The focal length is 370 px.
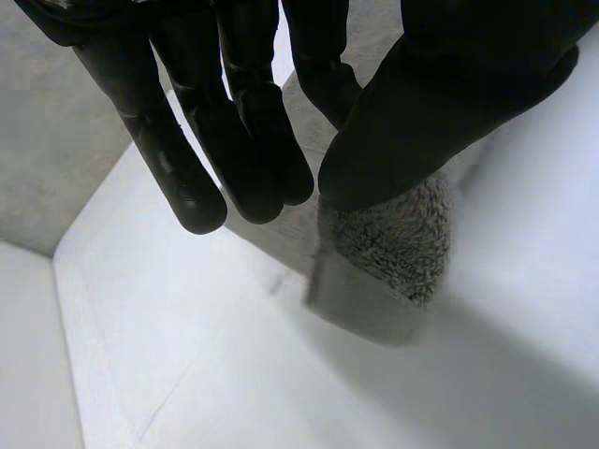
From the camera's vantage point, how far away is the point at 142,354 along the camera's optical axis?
0.380 meters

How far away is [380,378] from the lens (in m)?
0.223

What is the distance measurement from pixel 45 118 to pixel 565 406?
783mm

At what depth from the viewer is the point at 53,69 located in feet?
2.021

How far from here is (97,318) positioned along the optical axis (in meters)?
0.478

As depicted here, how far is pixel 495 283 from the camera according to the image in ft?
0.681

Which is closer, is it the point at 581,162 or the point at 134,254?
the point at 581,162

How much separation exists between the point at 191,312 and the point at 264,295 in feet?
0.310

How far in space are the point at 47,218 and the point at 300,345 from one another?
0.652 meters

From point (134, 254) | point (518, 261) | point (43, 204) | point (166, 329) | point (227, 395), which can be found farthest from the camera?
point (43, 204)

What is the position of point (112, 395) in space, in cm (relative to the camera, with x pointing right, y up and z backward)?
(-19.9, -17.8, -38.6)

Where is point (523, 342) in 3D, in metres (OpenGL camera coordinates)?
(0.116, -0.060, -0.189)

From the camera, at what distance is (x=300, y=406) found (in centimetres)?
24.6

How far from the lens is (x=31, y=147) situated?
0.638 metres

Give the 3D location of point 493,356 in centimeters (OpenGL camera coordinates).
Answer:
(10.3, -6.9, -19.3)

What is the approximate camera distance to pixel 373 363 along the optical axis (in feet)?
0.752

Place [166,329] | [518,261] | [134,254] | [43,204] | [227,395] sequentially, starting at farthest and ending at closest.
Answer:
[43,204]
[134,254]
[166,329]
[227,395]
[518,261]

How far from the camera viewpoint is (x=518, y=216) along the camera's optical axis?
0.709ft

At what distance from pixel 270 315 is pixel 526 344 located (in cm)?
17.9

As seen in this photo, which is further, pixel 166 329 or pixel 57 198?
pixel 57 198

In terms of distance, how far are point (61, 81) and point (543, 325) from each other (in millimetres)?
757

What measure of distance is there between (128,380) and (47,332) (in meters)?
0.222

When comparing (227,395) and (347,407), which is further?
(227,395)
